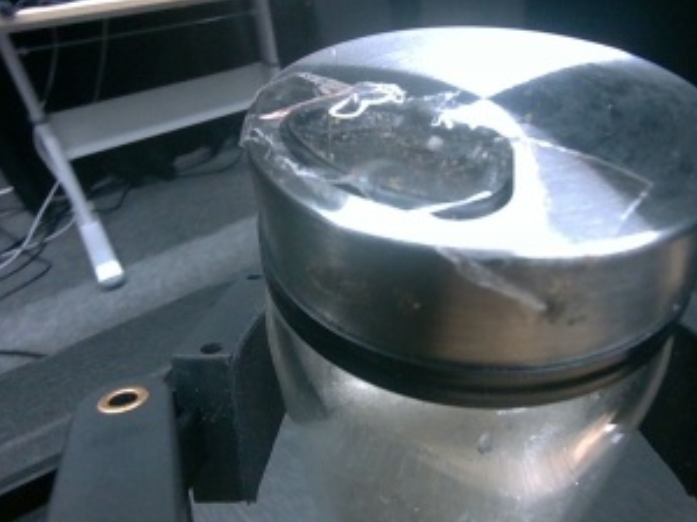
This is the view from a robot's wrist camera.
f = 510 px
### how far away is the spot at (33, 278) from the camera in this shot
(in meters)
1.640 meters

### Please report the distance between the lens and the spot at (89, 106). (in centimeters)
169.9 centimeters

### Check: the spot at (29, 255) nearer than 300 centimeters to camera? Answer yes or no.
yes

